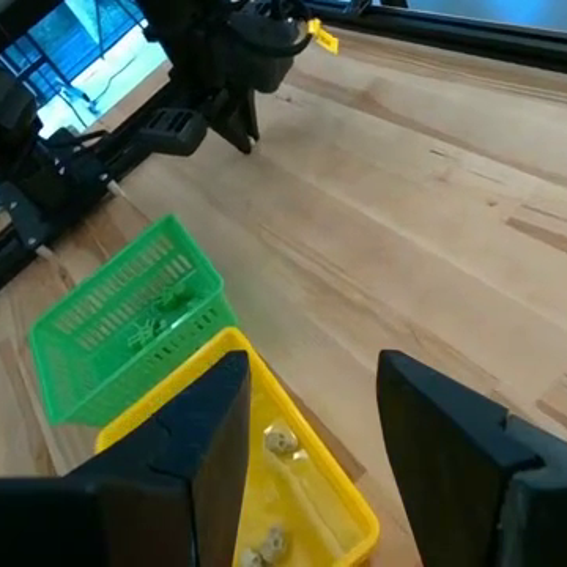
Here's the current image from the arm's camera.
Query: Suppose the robot wants the green basket at (145, 312) to leave its view as fast as possible. Should it rotate the camera right or left?
Result: right
Query: Pushing the green basket at (145, 312) leftward: does that bring it nearer the image centre?
Result: no
